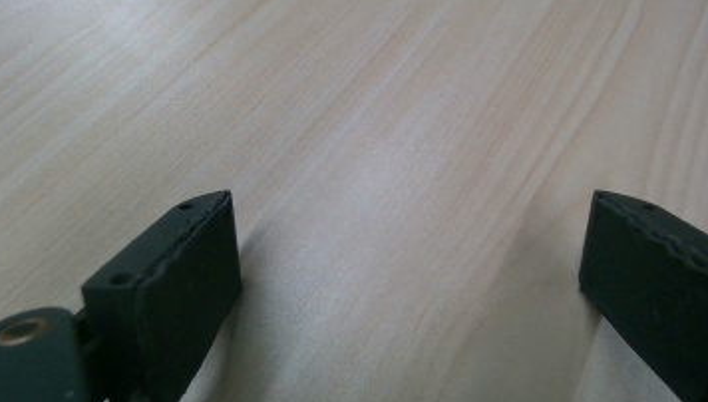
what is distance of pixel (102,207) to the camera
(Unit: millimetres) Roughly is fine. Approximately 118 millimeters
the depth at pixel (172,100) in millimetres? Roughly is fine. Approximately 134 millimeters
Give me the depth of pixel (362,317). (Unit: millimetres) Roughly is fine. Approximately 103 millimeters
Camera-to-pixel (472,335) range in millimetres? Roughly is fine. Approximately 101 millimeters
